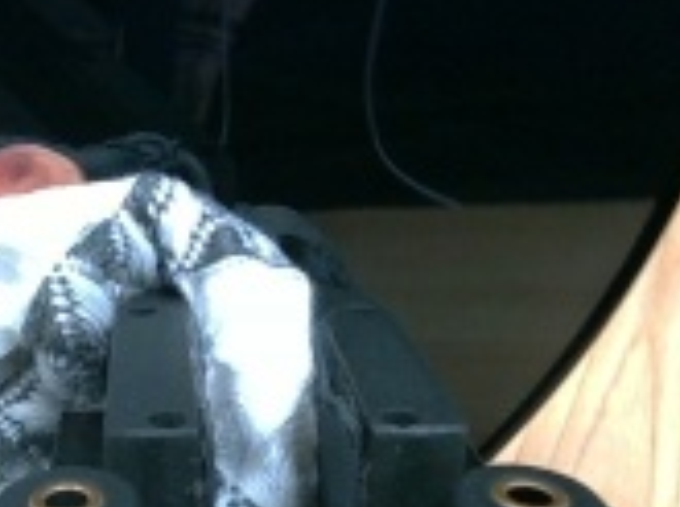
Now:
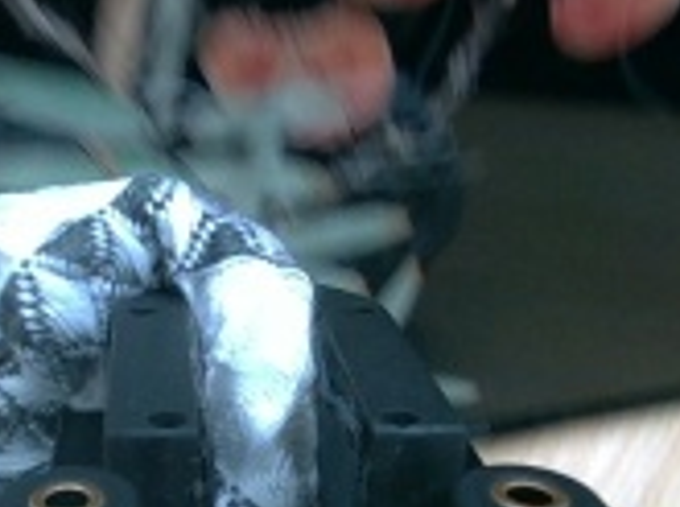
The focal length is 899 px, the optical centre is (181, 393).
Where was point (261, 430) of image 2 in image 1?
moved
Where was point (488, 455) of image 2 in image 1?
out of view
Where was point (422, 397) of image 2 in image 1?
on the gripper
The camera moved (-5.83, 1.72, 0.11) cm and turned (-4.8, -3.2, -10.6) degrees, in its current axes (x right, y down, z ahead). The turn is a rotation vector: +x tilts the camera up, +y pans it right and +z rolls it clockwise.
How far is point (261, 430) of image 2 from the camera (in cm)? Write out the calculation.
Match in image 1: it moved, so can't triangulate
Depth ≈ 9.1 cm
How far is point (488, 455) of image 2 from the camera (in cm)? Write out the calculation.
Match in image 1: out of view, so can't triangulate
Depth ≈ 14.9 cm
